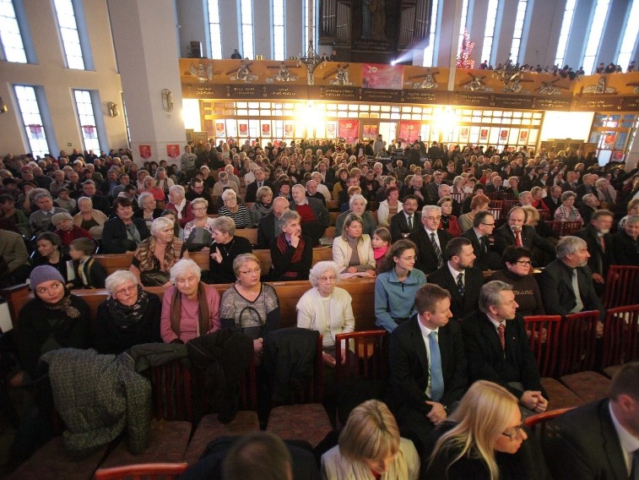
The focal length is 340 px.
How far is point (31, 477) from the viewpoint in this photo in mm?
1975

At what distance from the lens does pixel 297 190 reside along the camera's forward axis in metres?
5.39

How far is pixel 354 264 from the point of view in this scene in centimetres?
417

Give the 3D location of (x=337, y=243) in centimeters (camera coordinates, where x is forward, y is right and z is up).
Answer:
(414, 22, -5)

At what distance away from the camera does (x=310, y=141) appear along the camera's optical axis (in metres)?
17.2

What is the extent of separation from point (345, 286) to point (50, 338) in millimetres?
2515

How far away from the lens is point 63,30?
15669 millimetres

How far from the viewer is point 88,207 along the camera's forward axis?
5.33 metres

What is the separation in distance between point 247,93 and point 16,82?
8732 mm

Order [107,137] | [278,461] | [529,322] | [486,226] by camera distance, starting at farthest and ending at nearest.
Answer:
1. [107,137]
2. [486,226]
3. [529,322]
4. [278,461]

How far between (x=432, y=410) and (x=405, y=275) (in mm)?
1204

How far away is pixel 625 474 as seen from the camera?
1545mm

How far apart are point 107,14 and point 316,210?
730 inches

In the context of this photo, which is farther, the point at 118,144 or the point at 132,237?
the point at 118,144

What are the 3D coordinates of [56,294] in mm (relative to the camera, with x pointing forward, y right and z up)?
(2741, -2036, -421)

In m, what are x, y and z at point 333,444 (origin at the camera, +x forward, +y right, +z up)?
(1.79, 0.07, -1.07)

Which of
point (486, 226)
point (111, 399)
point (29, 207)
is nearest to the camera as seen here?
point (111, 399)

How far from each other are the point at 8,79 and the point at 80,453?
16.8 metres

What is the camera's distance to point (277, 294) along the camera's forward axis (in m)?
3.40

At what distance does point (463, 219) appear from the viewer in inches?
209

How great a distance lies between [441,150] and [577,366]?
1460 cm

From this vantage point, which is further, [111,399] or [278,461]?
[111,399]

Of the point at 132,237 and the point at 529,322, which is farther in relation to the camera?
the point at 132,237
